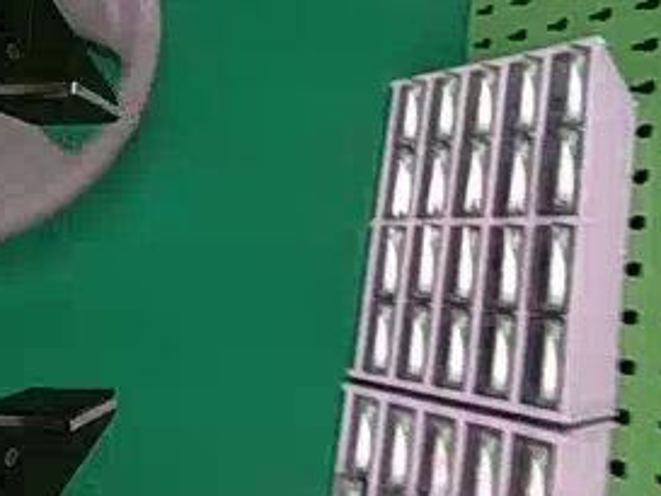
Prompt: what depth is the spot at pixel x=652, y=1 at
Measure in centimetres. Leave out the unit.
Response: 56.7

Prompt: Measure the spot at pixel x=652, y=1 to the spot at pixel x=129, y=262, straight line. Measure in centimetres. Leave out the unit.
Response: 60.6

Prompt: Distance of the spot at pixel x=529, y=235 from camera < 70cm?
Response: Yes.

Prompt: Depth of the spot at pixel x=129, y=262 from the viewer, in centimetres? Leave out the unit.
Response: 37.9

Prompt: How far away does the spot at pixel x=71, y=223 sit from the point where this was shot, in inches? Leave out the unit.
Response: 13.8

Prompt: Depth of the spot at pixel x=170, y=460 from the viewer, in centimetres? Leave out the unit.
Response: 40.7

